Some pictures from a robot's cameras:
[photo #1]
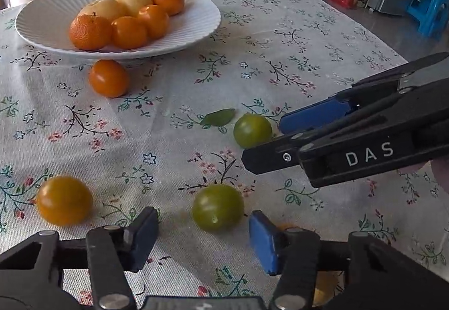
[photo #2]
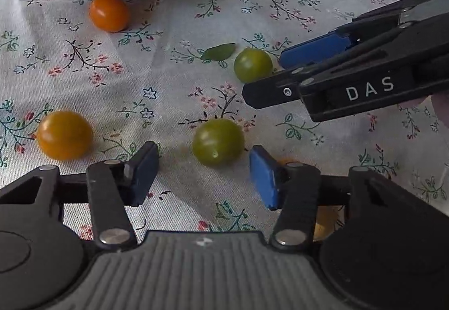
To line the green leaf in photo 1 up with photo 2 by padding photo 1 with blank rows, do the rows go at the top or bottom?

bottom

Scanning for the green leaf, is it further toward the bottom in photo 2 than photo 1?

no

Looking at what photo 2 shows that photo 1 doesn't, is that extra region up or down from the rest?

down

